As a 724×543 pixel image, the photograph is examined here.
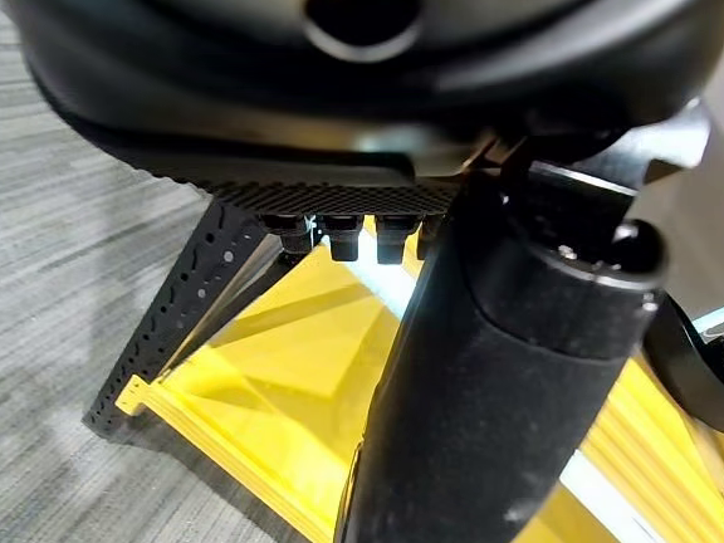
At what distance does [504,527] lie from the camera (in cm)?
6.9

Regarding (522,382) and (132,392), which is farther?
(132,392)

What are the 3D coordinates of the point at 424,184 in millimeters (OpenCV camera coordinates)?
(12, -17, 72)

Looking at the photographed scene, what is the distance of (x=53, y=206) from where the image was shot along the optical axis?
0.672 m

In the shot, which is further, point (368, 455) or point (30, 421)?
point (30, 421)

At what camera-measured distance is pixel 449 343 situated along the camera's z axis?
61 millimetres

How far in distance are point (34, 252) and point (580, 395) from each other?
2.555 ft

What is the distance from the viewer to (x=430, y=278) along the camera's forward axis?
2.57 inches

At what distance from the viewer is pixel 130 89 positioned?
51mm

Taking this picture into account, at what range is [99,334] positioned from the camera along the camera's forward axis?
0.596m

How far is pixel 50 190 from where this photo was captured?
0.686 m

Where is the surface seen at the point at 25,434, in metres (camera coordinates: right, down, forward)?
(-0.425, 0.206, 0.485)

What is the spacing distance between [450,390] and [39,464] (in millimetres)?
627

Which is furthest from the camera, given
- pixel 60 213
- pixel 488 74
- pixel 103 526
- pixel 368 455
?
pixel 60 213

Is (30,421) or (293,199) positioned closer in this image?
(293,199)

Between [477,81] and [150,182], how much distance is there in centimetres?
91.4

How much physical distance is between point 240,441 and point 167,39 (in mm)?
559

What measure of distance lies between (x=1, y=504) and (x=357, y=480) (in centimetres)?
58.9

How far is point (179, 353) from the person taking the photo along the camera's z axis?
0.436 meters

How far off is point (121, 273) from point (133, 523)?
0.389 m

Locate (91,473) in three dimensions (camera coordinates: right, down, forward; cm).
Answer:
(-35.4, 26.4, 50.0)

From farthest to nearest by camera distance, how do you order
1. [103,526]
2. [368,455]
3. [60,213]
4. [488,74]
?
[60,213], [103,526], [368,455], [488,74]

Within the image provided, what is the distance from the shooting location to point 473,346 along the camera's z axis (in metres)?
0.059
